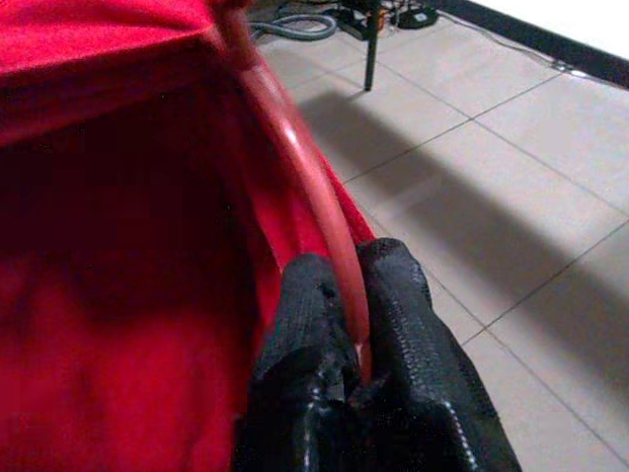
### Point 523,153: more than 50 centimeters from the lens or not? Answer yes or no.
yes

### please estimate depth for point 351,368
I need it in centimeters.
Point 351,368 sits about 6.2 centimeters away.

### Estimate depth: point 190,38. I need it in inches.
About 3.3 inches from the camera.

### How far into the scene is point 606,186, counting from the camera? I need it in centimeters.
It's 105.8 centimeters away.

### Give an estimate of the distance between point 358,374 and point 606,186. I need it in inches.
It comes to 49.5 inches.

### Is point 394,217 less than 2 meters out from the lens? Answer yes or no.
yes

